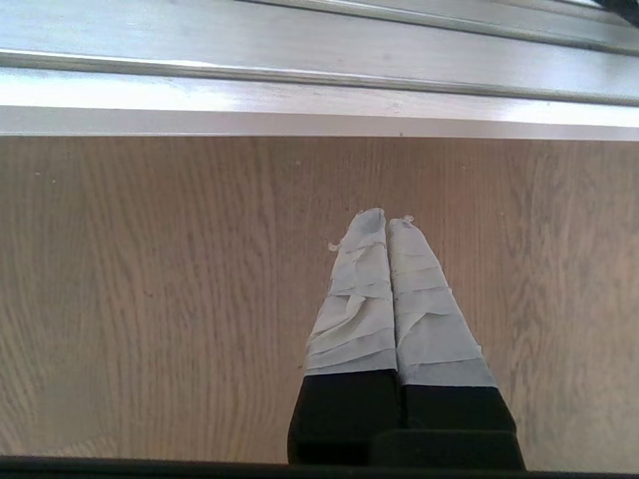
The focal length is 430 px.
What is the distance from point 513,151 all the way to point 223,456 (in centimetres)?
38.3

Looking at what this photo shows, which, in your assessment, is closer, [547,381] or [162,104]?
[162,104]

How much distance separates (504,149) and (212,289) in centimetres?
30.1

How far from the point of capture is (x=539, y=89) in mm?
337

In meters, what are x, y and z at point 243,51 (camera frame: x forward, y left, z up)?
(0.241, 0.042, 0.104)

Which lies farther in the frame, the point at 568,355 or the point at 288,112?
the point at 568,355

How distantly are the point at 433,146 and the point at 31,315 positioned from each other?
327mm

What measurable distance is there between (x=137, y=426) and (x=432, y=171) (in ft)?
1.035

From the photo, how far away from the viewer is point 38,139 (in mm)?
261

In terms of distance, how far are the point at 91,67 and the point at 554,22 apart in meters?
0.320

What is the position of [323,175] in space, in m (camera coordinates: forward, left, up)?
(0.342, -0.003, 0.050)

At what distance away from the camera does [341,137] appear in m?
0.342

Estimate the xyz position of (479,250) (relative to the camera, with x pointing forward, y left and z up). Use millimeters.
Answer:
(431, -163, -11)

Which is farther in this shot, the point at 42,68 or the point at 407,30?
the point at 407,30

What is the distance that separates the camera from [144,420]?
32.4 centimetres

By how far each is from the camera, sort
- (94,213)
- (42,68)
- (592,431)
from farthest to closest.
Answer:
(592,431) → (94,213) → (42,68)

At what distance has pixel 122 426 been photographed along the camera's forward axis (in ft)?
1.044

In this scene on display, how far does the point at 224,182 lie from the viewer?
31.1 cm

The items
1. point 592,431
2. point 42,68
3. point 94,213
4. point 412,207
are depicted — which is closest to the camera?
point 42,68

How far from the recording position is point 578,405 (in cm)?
55.8

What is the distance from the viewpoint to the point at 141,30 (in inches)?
8.53

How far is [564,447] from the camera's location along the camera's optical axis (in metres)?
0.563

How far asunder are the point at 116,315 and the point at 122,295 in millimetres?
15
